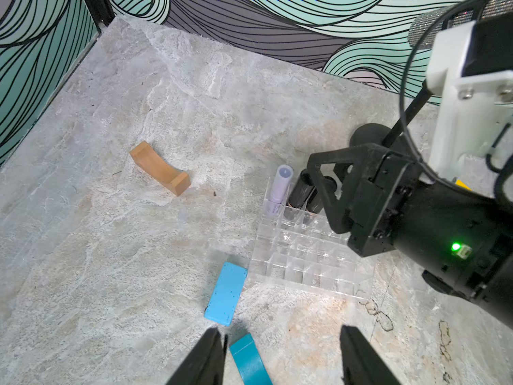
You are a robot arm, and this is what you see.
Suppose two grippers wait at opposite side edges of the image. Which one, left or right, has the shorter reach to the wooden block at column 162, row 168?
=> left
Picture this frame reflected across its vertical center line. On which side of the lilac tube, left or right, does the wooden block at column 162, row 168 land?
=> right
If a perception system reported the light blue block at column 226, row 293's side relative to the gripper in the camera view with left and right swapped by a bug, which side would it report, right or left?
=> right
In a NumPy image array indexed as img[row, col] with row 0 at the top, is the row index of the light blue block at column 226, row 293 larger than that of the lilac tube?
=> yes
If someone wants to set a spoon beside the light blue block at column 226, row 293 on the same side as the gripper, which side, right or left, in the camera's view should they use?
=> right
